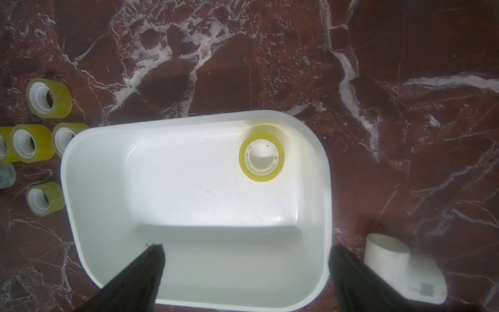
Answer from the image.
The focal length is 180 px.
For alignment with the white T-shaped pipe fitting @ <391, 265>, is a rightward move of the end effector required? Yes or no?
yes
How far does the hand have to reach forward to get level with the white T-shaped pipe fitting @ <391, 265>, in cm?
Estimated 4.3 centimetres.
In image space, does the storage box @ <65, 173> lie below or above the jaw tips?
The storage box @ <65, 173> appears above the jaw tips in the picture.
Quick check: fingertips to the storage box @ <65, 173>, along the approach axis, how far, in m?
Approx. 0.080 metres.
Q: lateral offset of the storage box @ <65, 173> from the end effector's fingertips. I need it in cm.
Maybe 17.6 centimetres to the left.
